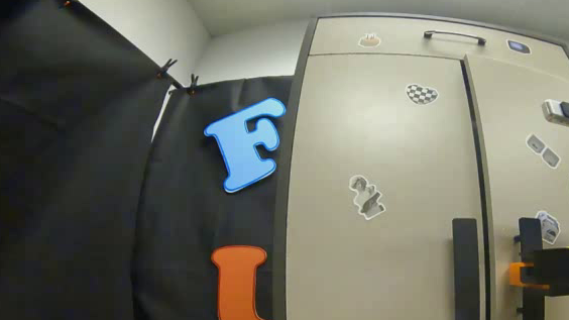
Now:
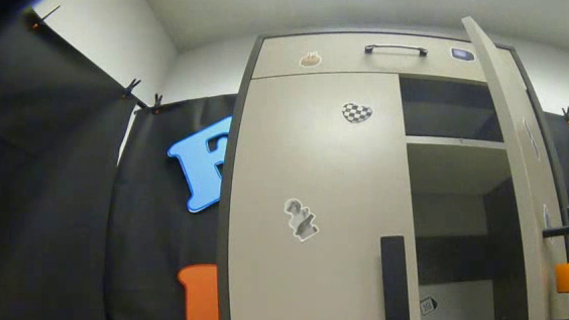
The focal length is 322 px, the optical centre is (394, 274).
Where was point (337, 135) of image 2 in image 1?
[402, 115]
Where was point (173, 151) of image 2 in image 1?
[209, 131]
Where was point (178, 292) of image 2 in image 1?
[211, 274]
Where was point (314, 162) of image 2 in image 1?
[380, 140]
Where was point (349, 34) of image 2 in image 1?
[406, 19]
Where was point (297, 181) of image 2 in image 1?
[361, 158]
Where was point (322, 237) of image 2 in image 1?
[388, 217]
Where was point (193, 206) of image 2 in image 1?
[230, 186]
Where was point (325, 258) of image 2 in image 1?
[391, 239]
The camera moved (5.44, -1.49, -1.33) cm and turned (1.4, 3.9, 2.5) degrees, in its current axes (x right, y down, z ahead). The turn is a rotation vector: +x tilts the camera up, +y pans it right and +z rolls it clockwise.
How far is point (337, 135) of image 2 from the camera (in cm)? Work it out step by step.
Same point in image 1: (402, 115)
Lens distortion: too large to triangulate
Estimated depth ≈ 40.8 cm
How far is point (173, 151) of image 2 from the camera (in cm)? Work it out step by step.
Same point in image 1: (209, 131)
Lens distortion: too large to triangulate
Estimated depth ≈ 76.0 cm
